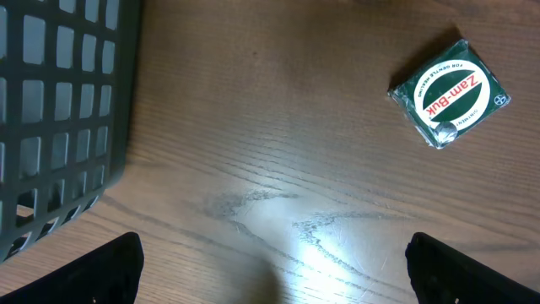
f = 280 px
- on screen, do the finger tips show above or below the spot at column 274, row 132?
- Below.
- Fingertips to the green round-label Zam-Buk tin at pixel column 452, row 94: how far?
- 20 cm.
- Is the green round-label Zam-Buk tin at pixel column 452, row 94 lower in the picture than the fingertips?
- No.
